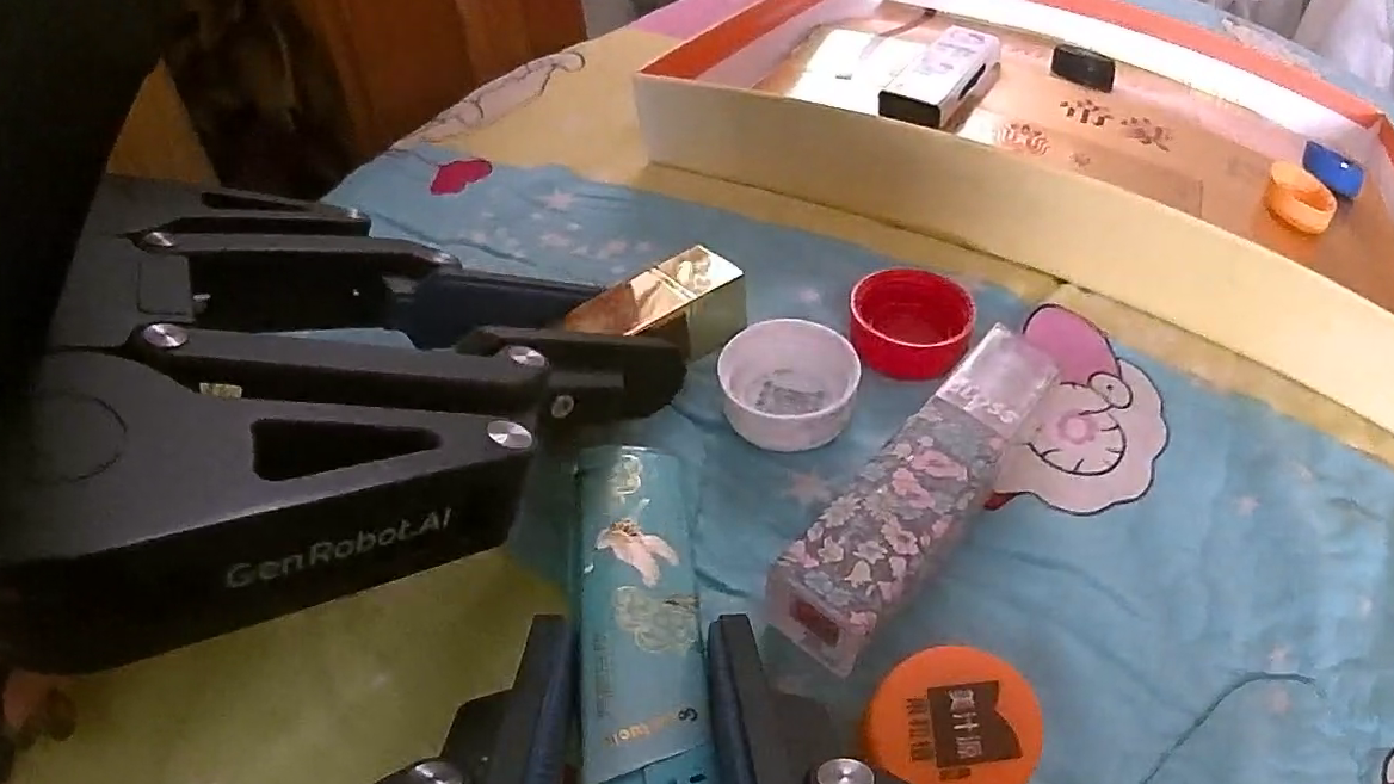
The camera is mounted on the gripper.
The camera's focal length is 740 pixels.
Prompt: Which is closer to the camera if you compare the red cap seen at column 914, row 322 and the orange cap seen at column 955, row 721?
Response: orange cap

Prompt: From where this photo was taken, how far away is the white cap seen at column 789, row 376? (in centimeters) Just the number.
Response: 15.7

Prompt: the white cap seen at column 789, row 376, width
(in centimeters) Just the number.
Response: 2.9

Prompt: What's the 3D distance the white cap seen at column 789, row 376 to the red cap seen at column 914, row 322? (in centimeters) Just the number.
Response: 3.9

